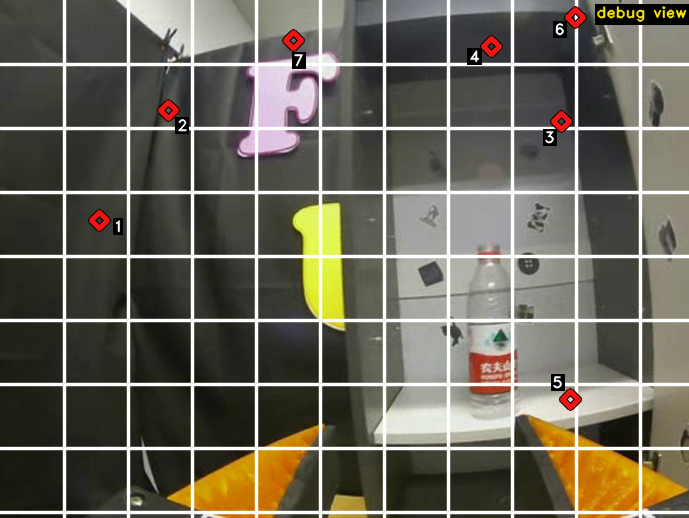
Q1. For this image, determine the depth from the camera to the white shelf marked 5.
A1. About 51.5 centimeters.

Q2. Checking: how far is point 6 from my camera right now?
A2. Approximately 49.8 centimeters.

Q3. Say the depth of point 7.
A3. I'd say 126.1 centimeters.

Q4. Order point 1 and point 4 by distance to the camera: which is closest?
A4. Point 4 is closer to the camera.

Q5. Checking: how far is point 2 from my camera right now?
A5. Point 2 sits about 136.2 centimeters away.

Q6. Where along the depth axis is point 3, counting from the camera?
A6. Around 73.4 centimeters.

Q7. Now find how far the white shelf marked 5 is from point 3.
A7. About 56.9 centimeters.

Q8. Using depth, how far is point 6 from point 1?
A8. Estimated: 130.5 centimeters.

